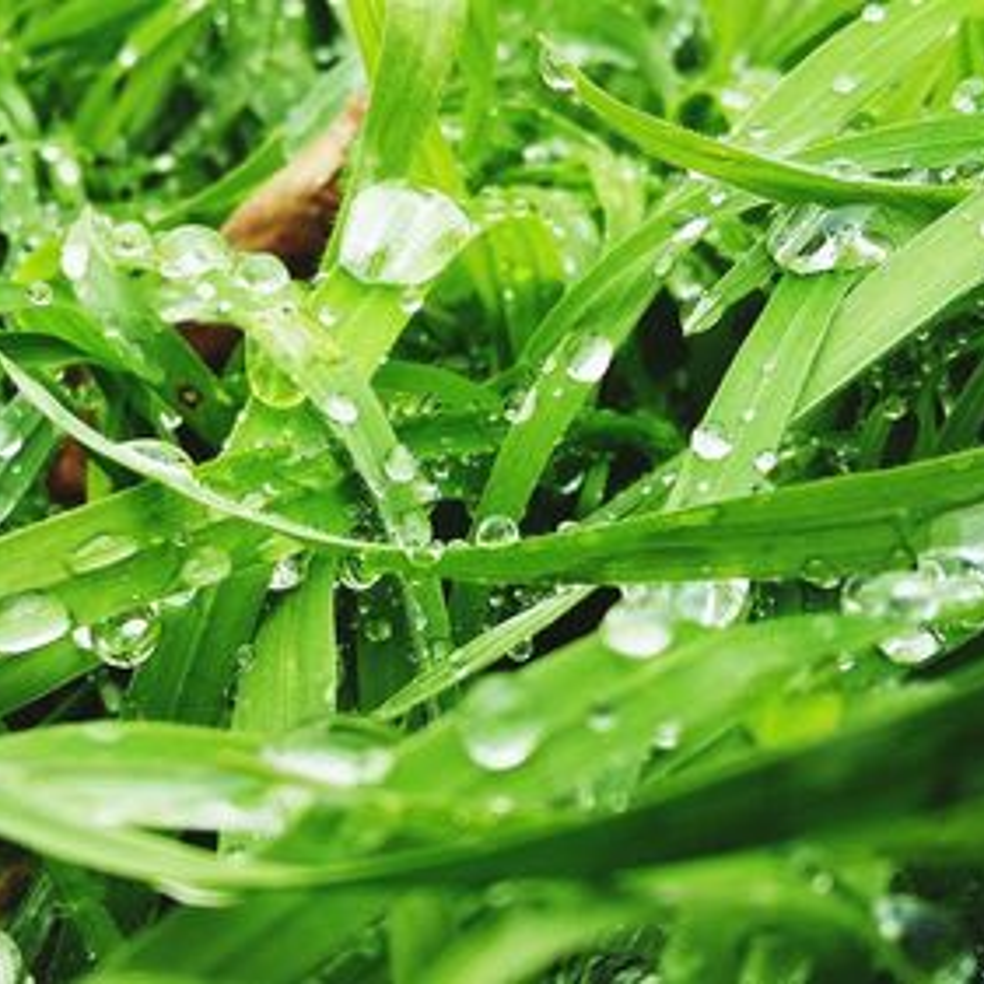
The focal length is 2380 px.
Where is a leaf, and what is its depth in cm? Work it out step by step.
Position in the image: (747, 162)
Edges: (558, 68), (957, 201)
Apparent size = √((957 − 558)² + (201 − 68)²) = 421 px
Physical size ≈ 1.9 cm
Distance = focal length × physical size / apparent size = 2380 × 1.9 / 421 = 10.7 cm
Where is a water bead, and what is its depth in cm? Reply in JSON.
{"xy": [400, 236], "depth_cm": 11.1}
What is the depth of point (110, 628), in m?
0.100
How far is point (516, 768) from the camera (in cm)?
8.0
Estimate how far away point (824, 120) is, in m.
0.117
